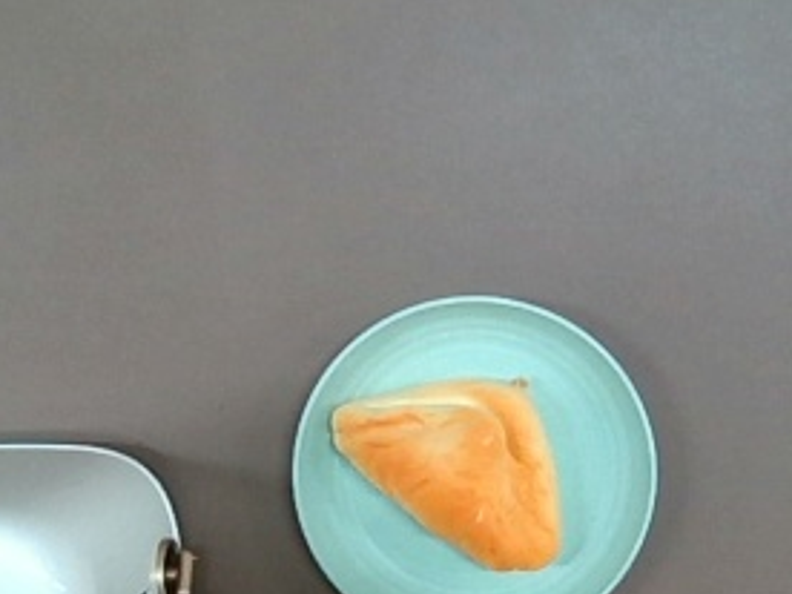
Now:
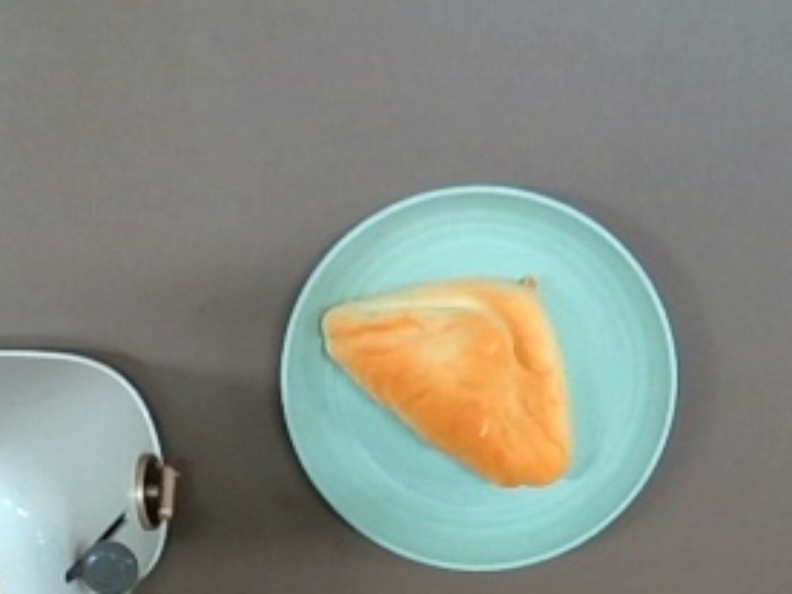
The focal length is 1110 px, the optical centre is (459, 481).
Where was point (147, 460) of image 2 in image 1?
[168, 545]
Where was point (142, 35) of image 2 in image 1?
[174, 164]
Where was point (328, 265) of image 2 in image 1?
[337, 367]
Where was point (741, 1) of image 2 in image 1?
[707, 136]
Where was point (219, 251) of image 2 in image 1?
[238, 354]
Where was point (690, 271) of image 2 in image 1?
[667, 373]
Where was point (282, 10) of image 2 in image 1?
[300, 142]
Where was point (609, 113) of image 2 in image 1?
[591, 233]
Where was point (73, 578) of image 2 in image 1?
out of view
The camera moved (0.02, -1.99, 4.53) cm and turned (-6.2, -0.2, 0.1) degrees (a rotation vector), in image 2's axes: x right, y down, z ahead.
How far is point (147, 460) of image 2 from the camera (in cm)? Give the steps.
Match in image 1: (168, 545)
Lens distortion: small
Corrected for the turn = (168, 545) rotated by (6.2, 0.2, -0.1) degrees = (172, 425)
Shift in y = 425 - 460 = -35 px
Pixels from centre = 425 - 481 = -56 px
Depth = (focal length * move down - pixels from centre * move ahead) / shift = (1110 * (-1.99) - (-56) * 4.53) / (-35) = (-2208.9 - (-253.68)) / (-35) = -1955.22 / (-35) = 55.9 cm
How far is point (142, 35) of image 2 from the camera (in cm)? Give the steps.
Match in image 1: (174, 164)
Lens distortion: small
Corrected for the turn = (174, 164) rotated by (6.2, 0.2, -0.1) degrees = (167, 30)
Shift in x = 167 - 142 = 25 px
Pixels from centre = 167 - 459 = -292 px
Depth = (focal length * move right - pixels from centre * move ahead) / shift = (1110 * 0.02 - (-292) * 4.53) / 25 = (22.2 - (-1322.76)) / 25 = 1344.96 / 25 = 53.8 cm
